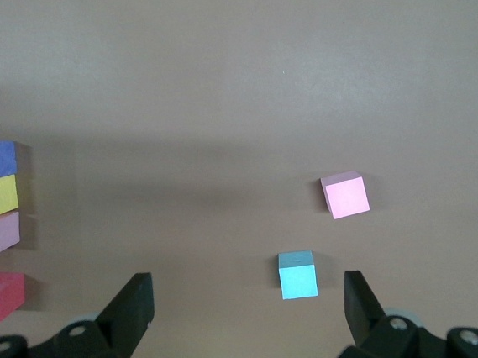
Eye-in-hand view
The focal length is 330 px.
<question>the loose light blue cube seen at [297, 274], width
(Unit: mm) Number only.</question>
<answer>65</answer>
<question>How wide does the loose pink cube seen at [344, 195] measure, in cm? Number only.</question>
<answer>6.7</answer>
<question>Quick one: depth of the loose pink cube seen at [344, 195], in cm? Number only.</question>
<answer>53.4</answer>
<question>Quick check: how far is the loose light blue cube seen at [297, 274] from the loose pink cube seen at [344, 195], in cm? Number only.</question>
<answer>16.0</answer>
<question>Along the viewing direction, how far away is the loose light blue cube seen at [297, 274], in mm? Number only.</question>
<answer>560</answer>
